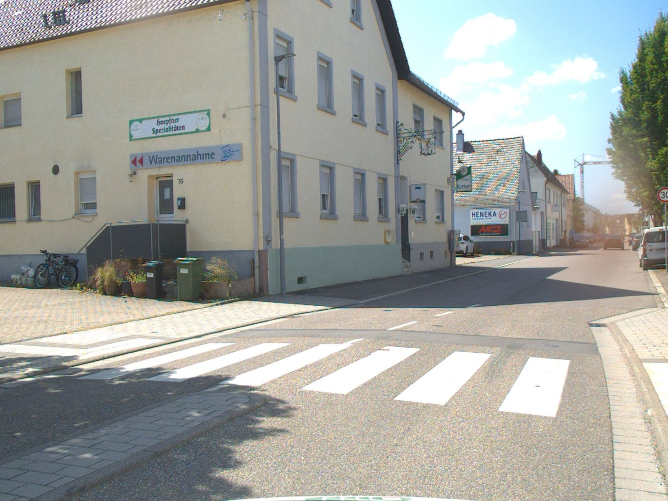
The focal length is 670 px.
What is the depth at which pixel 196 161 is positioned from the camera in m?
19.3

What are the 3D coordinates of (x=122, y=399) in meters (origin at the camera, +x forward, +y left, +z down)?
(6.73, 2.12, 1.43)

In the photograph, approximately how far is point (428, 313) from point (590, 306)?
3.80 metres

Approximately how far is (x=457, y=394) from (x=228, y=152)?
532 inches

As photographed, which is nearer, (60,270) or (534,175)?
(60,270)

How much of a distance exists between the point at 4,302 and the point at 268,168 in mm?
7736

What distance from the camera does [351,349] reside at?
9.28m

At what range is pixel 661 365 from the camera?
26.4 feet

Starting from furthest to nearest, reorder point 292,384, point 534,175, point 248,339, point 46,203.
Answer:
point 534,175
point 46,203
point 248,339
point 292,384

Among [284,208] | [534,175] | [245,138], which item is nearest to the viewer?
[245,138]

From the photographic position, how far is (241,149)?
1868 cm

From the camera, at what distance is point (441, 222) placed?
112 feet

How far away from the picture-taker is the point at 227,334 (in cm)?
1193

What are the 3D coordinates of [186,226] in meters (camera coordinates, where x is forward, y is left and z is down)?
(19.42, 4.27, -0.65)

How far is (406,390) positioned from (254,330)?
6040mm

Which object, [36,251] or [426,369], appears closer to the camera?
[426,369]

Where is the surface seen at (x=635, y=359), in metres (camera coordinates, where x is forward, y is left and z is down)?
(8.54, -3.78, 1.31)

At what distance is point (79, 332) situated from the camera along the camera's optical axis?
12.2 metres

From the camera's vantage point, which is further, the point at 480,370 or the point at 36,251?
the point at 36,251

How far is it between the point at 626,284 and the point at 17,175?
19.9m

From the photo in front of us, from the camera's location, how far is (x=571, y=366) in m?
8.18

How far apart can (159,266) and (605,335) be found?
11.3 metres

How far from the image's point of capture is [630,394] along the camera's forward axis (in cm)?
676
